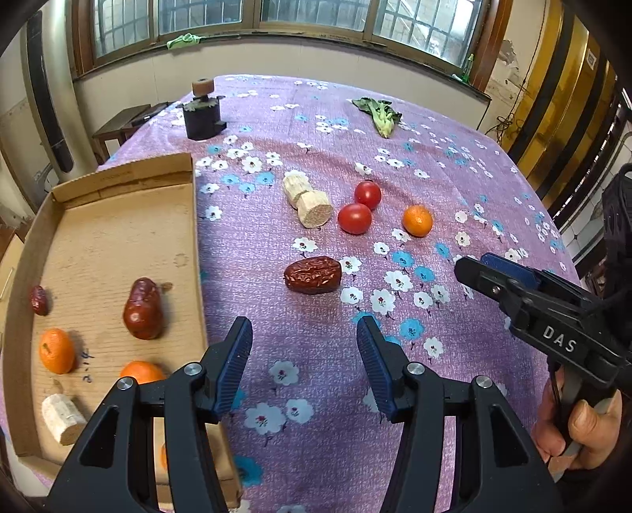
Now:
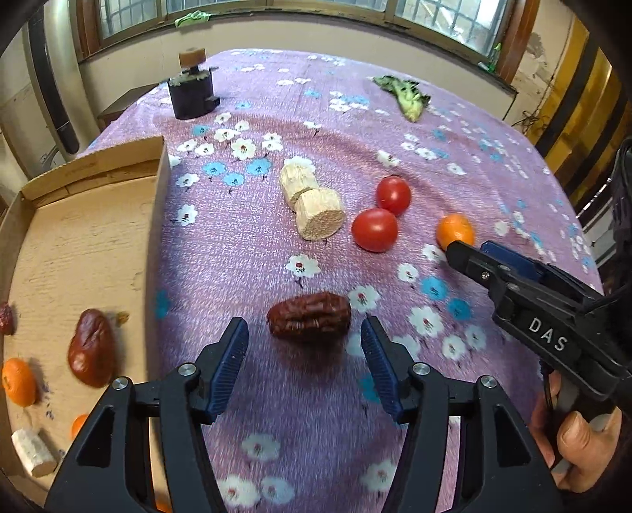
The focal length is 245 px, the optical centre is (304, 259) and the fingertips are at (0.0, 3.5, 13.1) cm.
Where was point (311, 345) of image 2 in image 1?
[315, 294]
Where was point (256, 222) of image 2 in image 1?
[268, 217]
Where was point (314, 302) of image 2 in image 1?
[316, 260]
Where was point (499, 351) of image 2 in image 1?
[463, 304]
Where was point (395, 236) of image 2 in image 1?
[370, 223]
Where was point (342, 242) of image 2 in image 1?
[331, 228]
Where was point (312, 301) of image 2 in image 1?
[315, 260]
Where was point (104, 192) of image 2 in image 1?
[137, 196]
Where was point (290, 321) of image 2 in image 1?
[301, 273]
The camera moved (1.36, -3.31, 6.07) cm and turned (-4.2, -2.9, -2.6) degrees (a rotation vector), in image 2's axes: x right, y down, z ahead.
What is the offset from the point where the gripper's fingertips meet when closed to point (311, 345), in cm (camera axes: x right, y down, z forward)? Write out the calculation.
Same point in image 1: (315, 294)
Lens distortion: small
Corrected for the turn = (315, 294) rotated by (4.2, 2.9, 2.6) degrees = (326, 277)
Parallax in y = 277 − 345 = -68 px
Pixels from centre = 277 − 259 = 18 px
Depth = (focal length × move down − pixels from centre × move ahead) ÷ parallax = (245 × (-3.31) − 18 × 6.07) ÷ (-68) = (-810.95 − 109.26) ÷ (-68) = -920.21 ÷ (-68) = 13.5 cm
Right of the camera ≈ 0.4 cm
Down from the camera ≈ 5.0 cm
From the fingertips = (right, down, depth) − fingertips = (0.4, 5.0, 13.5) − (0.0, 3.5, 13.1) = (0.4, 1.5, 0.4) cm
Would the fingertips close on that exact spot? maybe
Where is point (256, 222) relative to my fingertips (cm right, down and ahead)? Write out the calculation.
Same point in image 1: (268, 217)
Lens distortion: small
Corrected for the turn = (268, 217) rotated by (4.2, 2.9, 2.6) degrees = (282, 197)
Parallax in x = 282 − 256 = 26 px
Pixels from centre = 282 − 304 = -22 px
Depth = (focal length × move right − pixels from centre × move ahead) ÷ parallax = (245 × 1.36 − (-22) × 6.07) ÷ 26 = (333.2 − (-133.54)) ÷ 26 = 466.74 ÷ 26 = 18.0 cm
Right of the camera = (x − centre x) × depth ÷ focal length = (256 − 304) × 18.0 ÷ 245 = -3.5 cm
Down from the camera = (y − centre y) × depth ÷ focal length = (222 − 259) × 18.0 ÷ 245 = -2.7 cm
From the fingertips = (right, down, depth) − fingertips = (-3.5, -2.7, 18.0) − (0.0, 3.5, 13.1) = (-3.5, -6.2, 4.9) cm
Would the fingertips close on that exact spot? no
